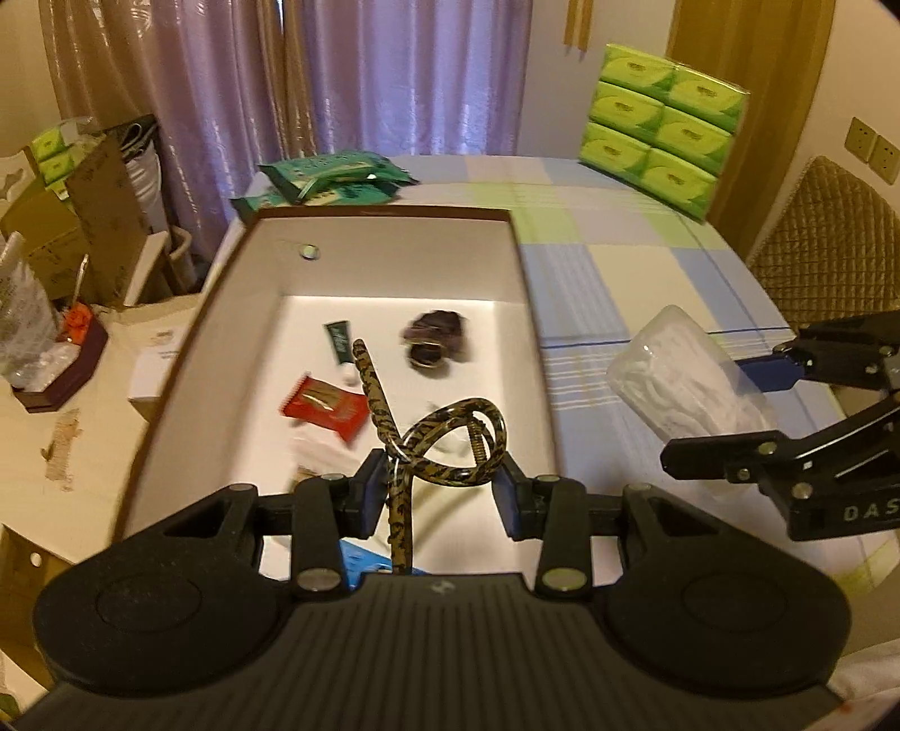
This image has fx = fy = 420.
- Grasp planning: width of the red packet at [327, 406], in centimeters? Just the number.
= 3.7
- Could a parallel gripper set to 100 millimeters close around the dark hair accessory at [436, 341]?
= yes
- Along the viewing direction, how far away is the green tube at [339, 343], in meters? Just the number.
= 0.399
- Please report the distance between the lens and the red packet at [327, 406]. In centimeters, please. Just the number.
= 33.1
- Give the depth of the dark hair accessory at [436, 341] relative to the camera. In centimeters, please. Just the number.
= 36.7
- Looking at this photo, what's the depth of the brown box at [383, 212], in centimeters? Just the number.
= 37.0
